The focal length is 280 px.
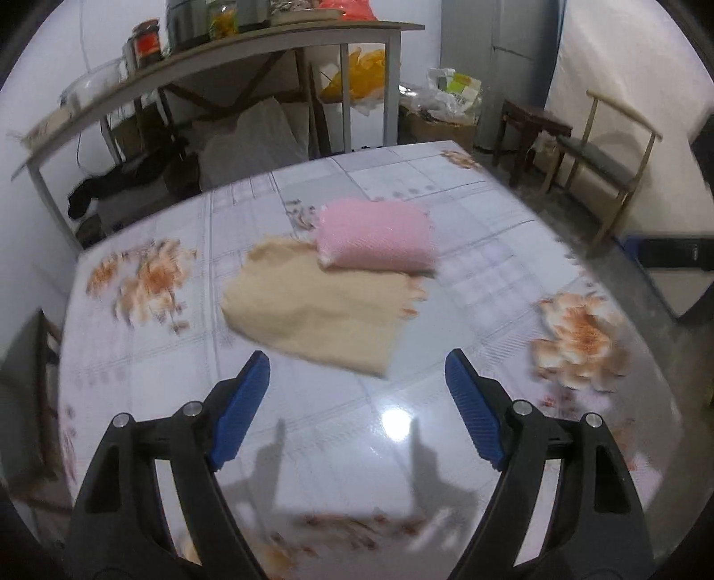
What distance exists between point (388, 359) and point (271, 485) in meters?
0.120

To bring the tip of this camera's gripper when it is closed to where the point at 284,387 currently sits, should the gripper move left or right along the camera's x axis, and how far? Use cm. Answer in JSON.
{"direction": "left", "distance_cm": 5.1}

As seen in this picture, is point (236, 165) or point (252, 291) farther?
point (236, 165)

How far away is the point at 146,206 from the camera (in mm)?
656

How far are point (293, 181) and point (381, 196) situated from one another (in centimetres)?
12.9

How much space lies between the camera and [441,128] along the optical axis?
3.752 ft

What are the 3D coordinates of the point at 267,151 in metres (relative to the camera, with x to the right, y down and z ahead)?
(-0.375, -0.553, 1.009)

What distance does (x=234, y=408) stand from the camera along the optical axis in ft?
0.248

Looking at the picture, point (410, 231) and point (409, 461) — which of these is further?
point (410, 231)

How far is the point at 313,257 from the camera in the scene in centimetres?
23.5

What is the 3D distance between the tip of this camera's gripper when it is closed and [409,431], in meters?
0.073

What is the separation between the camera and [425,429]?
0.156 meters

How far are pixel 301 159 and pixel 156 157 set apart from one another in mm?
627

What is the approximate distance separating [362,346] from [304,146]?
113.8cm

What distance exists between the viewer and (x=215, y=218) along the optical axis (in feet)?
1.034

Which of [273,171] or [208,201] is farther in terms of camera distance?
[273,171]

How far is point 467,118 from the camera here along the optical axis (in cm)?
116.0

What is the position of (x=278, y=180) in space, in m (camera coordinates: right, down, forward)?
(-0.114, -0.151, 0.366)

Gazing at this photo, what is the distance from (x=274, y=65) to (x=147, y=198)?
3.176 ft

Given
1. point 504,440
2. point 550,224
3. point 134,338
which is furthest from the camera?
point 550,224

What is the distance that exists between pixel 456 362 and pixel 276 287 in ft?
0.499

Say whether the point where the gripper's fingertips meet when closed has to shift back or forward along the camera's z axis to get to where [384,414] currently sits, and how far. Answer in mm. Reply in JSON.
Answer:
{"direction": "forward", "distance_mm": 34}

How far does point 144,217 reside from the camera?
68.0 centimetres

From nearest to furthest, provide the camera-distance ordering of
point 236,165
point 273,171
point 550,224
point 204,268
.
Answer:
point 204,268
point 273,171
point 236,165
point 550,224

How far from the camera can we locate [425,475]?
0.444 feet

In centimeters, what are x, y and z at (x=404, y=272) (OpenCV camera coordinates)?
(4.1, -1.0, 23.7)

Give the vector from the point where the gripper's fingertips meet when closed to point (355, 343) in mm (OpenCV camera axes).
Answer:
(-1, 7, 61)
